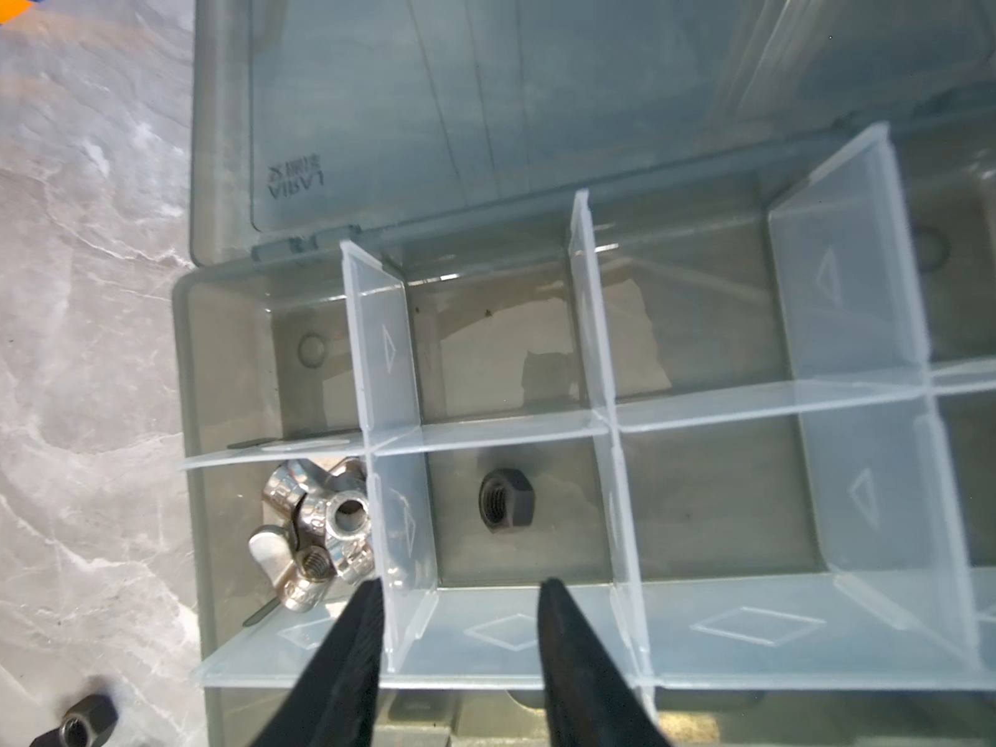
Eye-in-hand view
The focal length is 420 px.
Suppose the smoky-grey organiser box at (187, 361) and a cup placed at the exact middle of the image trade positions. Which way does the cup travel, left or right?
Answer:
Left
For someone opposite the camera, to bring the dark hex nut at (82, 724) closer to the black nut at (507, 502), should I say move it to your right or left?
Answer:
Left
Turn the image a quarter turn counterclockwise. Which of the dark hex nut at (82, 724) or the black nut at (507, 502) would then be further left?
Answer:
The black nut
